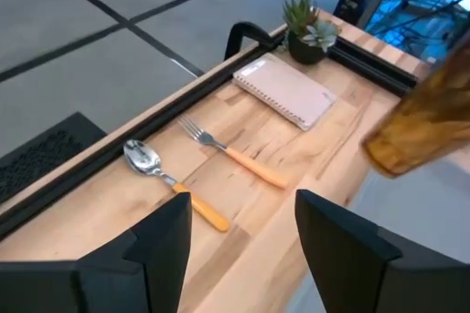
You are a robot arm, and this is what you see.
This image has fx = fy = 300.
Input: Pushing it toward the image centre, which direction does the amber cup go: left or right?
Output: Left
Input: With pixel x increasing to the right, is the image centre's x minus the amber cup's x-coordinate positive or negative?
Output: Negative
